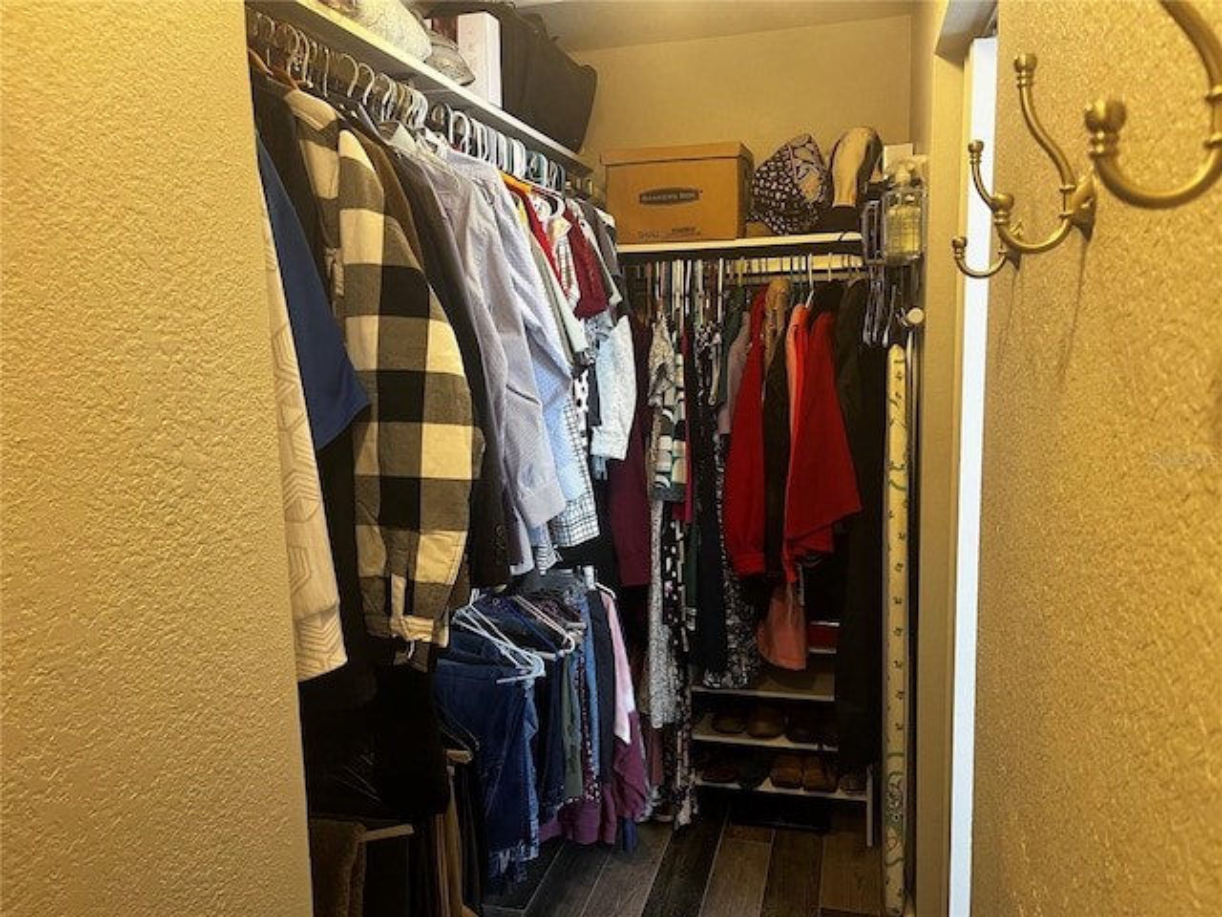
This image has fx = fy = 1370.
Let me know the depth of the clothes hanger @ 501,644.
Around 2.73 meters.
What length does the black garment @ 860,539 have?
Around 1.07 meters.
